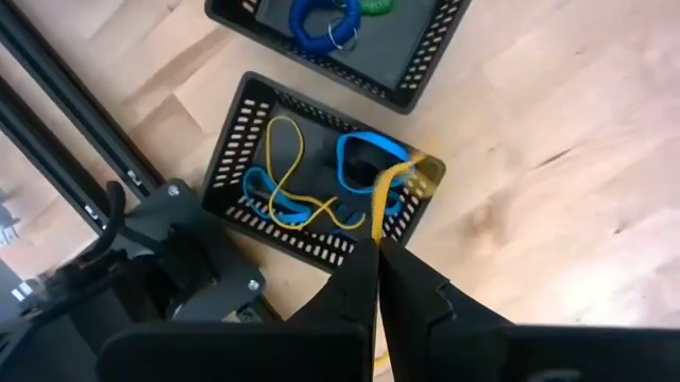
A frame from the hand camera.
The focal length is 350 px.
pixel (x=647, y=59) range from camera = 266mm.
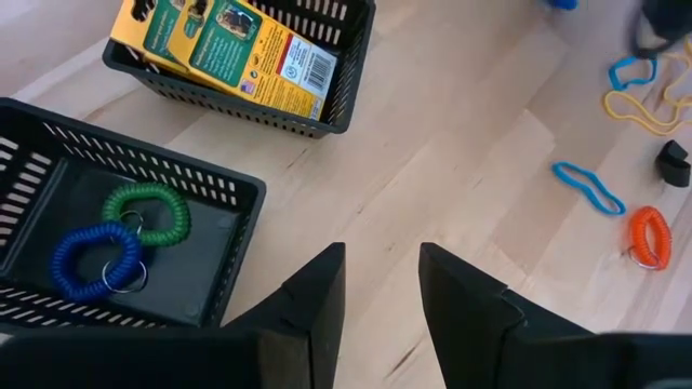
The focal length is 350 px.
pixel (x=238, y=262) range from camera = 200mm.
